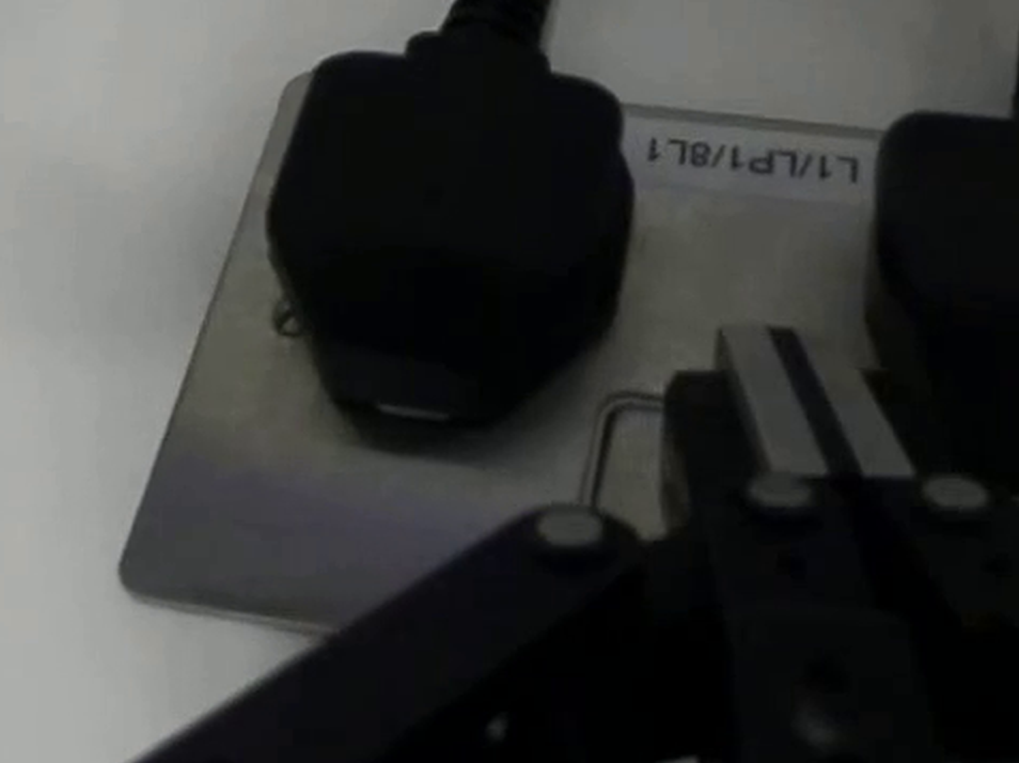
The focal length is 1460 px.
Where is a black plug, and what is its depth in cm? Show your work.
Position in the image: (456, 178)
Opposite edges: (276, 273), (623, 122)
Size in the image = sqrt((623 - 276)^2 + (273 - 122)^2) = 378 px
Actual size ≈ 5.0 cm
Depth = focal length * actual size / size in the image = 1460 * 5.0 / 378 = 19.3 cm
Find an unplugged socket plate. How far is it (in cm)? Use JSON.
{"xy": [304, 509], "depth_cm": 19.0}
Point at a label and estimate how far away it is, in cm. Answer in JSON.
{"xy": [712, 157], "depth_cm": 21.6}
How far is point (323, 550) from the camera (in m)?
0.187
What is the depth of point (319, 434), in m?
0.196
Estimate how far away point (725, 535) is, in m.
0.118
